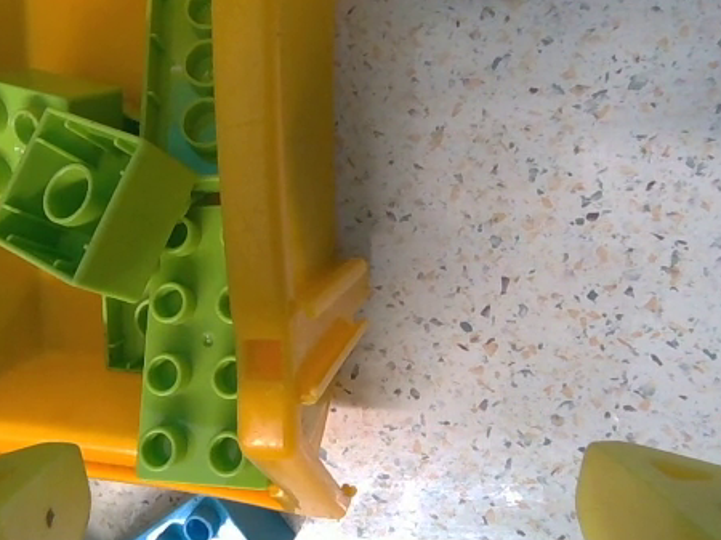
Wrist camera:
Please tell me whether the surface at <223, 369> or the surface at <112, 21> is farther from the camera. the surface at <112, 21>
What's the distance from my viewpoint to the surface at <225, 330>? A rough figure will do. about 14 cm
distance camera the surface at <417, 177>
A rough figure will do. about 17 cm
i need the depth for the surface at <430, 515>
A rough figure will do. about 19 cm
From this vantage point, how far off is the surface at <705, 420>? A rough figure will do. about 16 cm
